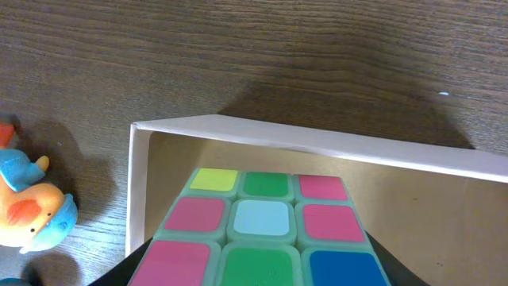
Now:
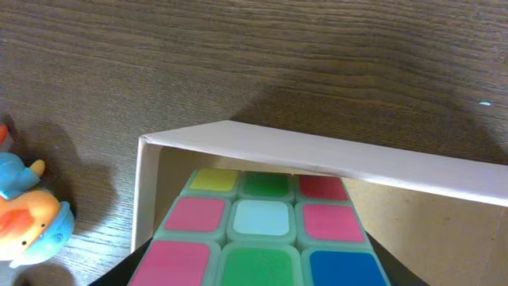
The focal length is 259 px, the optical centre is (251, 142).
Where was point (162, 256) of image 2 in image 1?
on the gripper
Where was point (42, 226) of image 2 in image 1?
[48, 214]
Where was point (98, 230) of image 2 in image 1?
[99, 220]
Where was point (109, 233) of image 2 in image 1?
[110, 222]
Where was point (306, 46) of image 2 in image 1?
[284, 45]
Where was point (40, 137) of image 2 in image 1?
[44, 135]
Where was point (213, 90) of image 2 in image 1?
[202, 88]
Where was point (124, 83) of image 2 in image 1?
[120, 82]
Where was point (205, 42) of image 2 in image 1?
[193, 43]
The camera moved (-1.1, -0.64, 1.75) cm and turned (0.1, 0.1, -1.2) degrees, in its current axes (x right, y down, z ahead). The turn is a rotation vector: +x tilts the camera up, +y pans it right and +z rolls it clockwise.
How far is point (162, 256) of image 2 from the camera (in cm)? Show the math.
Match in image 1: it moves with the camera, so can't triangulate
Depth by eye ≈ 6.7 cm
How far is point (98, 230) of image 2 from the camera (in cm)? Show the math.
Match in image 1: (99, 220)
Lens distortion: small
Without the rotation = (99, 220) rotated by (-0.1, -0.1, 1.2) degrees = (97, 217)
Shift in y = 217 − 230 = -13 px
Pixels from centre = 217 − 142 = 75 px
Depth = (focal length × move down − pixels from centre × move ahead) ÷ shift = (259 × (-0.64) − 75 × 1.75) ÷ (-13) = (-165.76 − 131.25) ÷ (-13) = -297.01 ÷ (-13) = 22.8 cm
